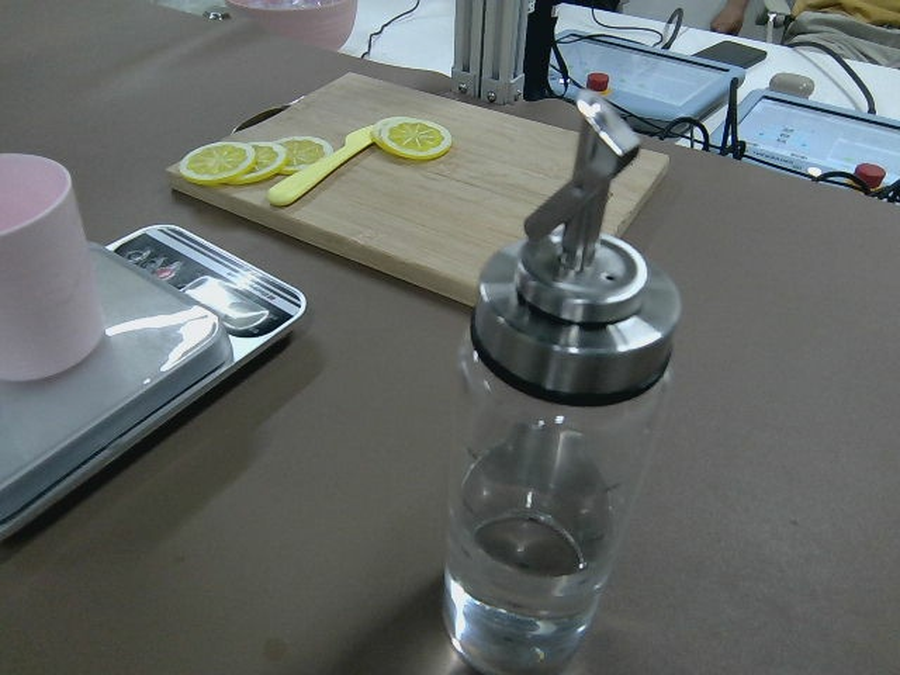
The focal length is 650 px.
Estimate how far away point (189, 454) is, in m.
0.324
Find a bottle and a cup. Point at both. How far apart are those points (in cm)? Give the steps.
Bottle: pixel (567, 345), depth ~ 14.9 cm
Cup: pixel (51, 315), depth ~ 28.3 cm
Gap in the image plane ~ 20.1 cm
Depth gap = 28.3 - 14.9 = 13.4 cm
Straight-line distance = sqrt(gap in the image plane**2 + depth gap**2) = sqrt(20.1**2 + 13.4**2) = 24.2 cm
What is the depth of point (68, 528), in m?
0.292
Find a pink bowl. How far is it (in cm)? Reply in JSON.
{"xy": [326, 24], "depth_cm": 91.7}
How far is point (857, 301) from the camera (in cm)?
42.4
